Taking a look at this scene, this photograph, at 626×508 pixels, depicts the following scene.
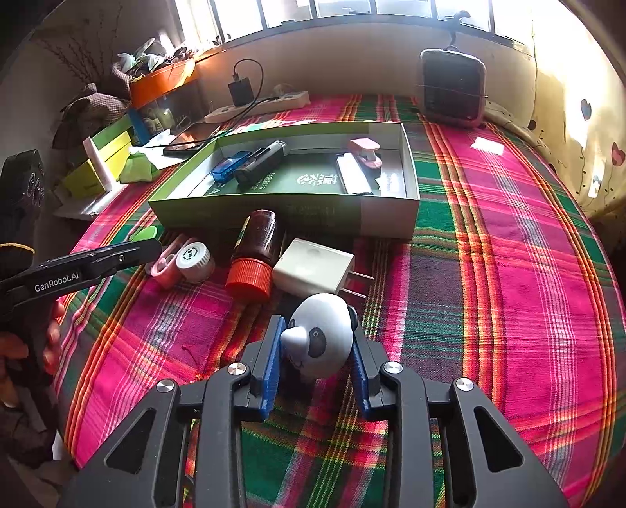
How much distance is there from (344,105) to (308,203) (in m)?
0.379

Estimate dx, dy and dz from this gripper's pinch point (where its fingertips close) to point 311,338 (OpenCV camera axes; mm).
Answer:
(-1, -4, -30)

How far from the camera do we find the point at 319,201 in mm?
155

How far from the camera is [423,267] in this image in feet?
0.482

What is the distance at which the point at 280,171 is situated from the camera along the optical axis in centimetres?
24.9

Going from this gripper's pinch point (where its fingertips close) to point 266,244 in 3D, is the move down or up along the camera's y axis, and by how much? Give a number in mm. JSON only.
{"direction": "up", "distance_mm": 47}

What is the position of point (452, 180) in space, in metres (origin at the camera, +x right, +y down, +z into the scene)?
(0.142, -0.082, 0.203)

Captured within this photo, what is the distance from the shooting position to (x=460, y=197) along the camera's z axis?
185 millimetres

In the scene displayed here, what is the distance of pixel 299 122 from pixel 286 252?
1.020 feet

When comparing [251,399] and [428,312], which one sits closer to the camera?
[251,399]

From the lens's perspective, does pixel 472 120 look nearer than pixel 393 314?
No

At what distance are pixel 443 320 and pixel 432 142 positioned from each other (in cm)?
25.3

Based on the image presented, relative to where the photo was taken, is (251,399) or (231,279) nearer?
(251,399)

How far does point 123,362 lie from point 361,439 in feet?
0.570

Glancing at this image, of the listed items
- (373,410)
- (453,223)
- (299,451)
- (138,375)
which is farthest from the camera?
(453,223)

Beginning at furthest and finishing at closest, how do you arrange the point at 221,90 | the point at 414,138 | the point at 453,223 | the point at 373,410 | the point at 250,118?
1. the point at 221,90
2. the point at 250,118
3. the point at 414,138
4. the point at 453,223
5. the point at 373,410

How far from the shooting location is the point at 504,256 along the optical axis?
0.139 metres

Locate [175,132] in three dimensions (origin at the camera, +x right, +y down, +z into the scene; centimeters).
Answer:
(-39.5, -37.7, 54.3)

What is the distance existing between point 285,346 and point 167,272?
0.387 ft

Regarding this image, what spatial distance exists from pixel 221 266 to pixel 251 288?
0.059m

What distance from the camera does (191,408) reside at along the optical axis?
6.0 centimetres

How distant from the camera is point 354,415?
0.326ft

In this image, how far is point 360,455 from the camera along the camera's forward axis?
85mm

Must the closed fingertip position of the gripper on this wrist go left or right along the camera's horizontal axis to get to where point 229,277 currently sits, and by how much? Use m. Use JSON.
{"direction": "left", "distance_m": 0.049}

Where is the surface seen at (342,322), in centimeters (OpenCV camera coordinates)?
(1.3, 2.5, 9.6)

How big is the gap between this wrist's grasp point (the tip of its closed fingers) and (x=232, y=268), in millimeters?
59

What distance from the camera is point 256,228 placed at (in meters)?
0.149
